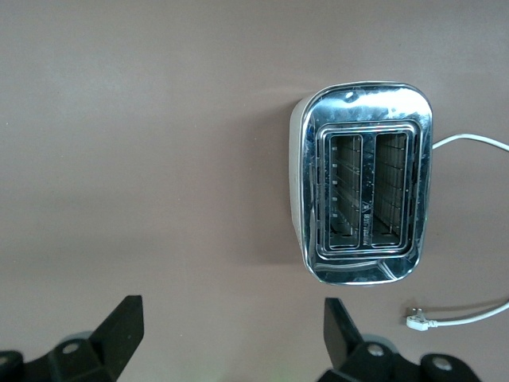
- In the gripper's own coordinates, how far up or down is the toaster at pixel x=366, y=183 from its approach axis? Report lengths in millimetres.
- You'd move 47 mm up.
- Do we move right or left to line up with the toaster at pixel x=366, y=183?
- I'm going with right.
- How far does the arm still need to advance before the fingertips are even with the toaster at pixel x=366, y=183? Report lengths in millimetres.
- I'd say 203 mm.
